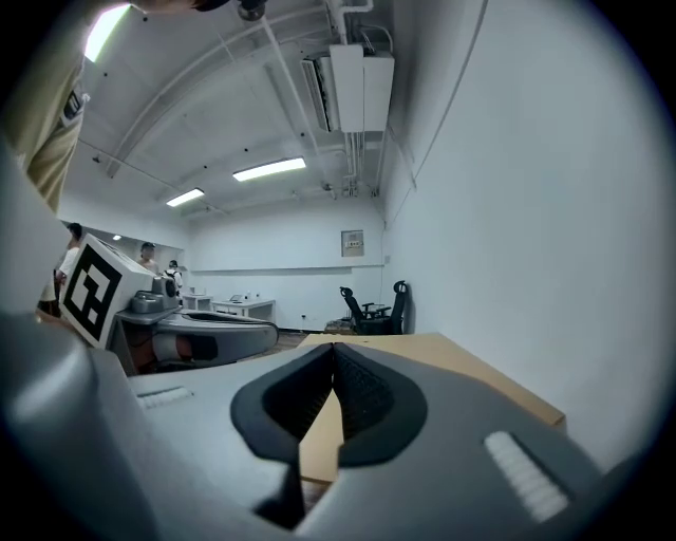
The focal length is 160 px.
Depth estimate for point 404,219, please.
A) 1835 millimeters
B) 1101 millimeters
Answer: A
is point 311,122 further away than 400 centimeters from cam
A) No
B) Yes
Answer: A
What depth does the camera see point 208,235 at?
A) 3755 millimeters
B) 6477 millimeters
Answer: A
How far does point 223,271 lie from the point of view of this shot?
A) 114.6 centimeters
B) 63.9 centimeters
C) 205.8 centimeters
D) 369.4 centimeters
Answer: D
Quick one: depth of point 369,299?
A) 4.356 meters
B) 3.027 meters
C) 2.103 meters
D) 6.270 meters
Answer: B
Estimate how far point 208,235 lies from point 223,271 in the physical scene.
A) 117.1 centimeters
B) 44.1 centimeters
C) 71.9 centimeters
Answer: A
